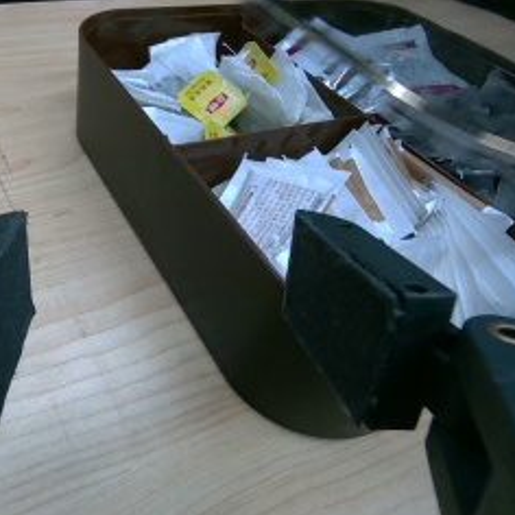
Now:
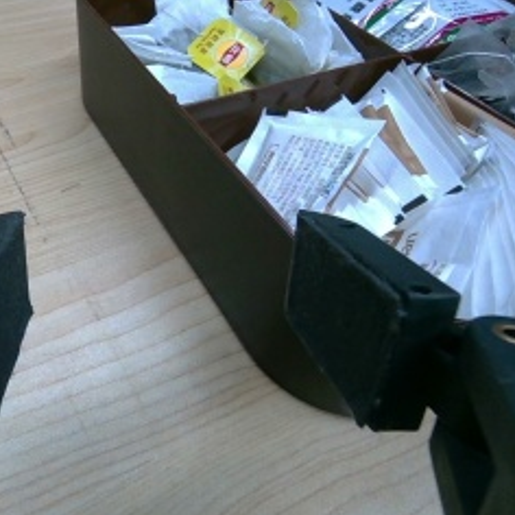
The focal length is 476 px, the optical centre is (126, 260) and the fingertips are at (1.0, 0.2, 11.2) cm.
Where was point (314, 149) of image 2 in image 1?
[288, 192]
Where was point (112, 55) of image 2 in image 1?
[109, 95]
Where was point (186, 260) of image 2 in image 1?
[168, 287]
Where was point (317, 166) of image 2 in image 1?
[291, 208]
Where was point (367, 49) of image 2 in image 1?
[337, 108]
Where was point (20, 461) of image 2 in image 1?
[6, 465]
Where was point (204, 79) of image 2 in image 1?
[191, 123]
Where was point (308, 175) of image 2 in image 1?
[283, 215]
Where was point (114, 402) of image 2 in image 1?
[97, 414]
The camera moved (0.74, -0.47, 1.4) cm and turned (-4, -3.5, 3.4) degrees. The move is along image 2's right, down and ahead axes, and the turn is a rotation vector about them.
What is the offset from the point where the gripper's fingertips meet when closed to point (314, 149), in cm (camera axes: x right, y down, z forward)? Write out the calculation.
In image 1: (288, 192)
Lens distortion: small
With the camera's turn undone = (288, 192) rotated by (4, 3.5, -3.4) degrees = (318, 145)
Disparity in x = 318 − 314 = 4 px, too small to triangulate
Depth ≈ 17.8 cm
Right of the camera = (x − centre x) × depth ÷ focal length = (314 − 126) × 17.8 ÷ 476 = 7.0 cm
Down from the camera = (y − centre y) × depth ÷ focal length = (149 − 260) × 17.8 ÷ 476 = -4.2 cm
From the fingertips = (right, down, depth) − fingertips = (7.0, -4.2, 17.8) − (1.0, 0.2, 11.2) = (6.0, -4.4, 6.6) cm
Would closing now pinch that exact spot? no
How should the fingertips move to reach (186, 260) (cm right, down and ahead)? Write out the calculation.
In image 1: (168, 287)
Lens distortion: small
With the camera's turn undone = (168, 287) rotated by (4, 3.5, -3.4) degrees = (198, 250)
Disparity in x = 198 − 186 = 12 px
Pixels from centre = 198 − 126 = 72 px
Depth = (focal length × move right − pixels from centre × move ahead) ÷ disparity = (476 × 0.74 − 72 × 1.4) ÷ 12 = (352.24 − 100.8) ÷ 12 = 251.44 ÷ 12 = 21.0 cm
Right of the camera = (x − centre x) × depth ÷ focal length = (186 − 126) × 21.0 ÷ 476 = 2.6 cm
Down from the camera = (y − centre y) × depth ÷ focal length = (260 − 260) × 21.0 ÷ 476 = 0.0 cm
From the fingertips = (right, down, depth) − fingertips = (2.6, 0.0, 21.0) − (1.0, 0.2, 11.2) = (1.6, -0.2, 9.8) cm
Would closing now pinch that exact spot? no
